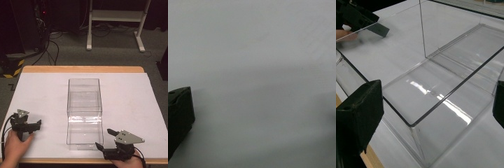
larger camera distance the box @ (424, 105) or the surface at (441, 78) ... surface at (441, 78)
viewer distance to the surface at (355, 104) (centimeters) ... 6.7
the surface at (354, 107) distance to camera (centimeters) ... 6.6
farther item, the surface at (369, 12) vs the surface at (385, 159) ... surface at (369, 12)
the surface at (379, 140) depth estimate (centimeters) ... 18.9
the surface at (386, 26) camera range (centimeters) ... 21.3
